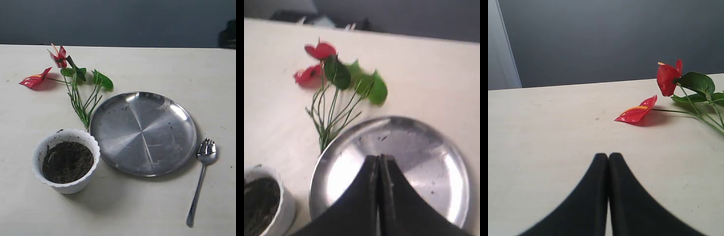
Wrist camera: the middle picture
Say whether the arm needs to shift left or right to align with the plate at 431,147.
right
how far is the pot at 287,212 away from the gripper tips
315 mm
Robot self-check: advance 600 mm in gripper direction; still short of the plate at 431,147? True or false?
false
You're looking through the wrist camera. How would you move to aim straight at the soil at 253,198?
left by 195 mm, then down by 195 mm
I'd like the distance from the camera to the soil at 253,198.
381 mm
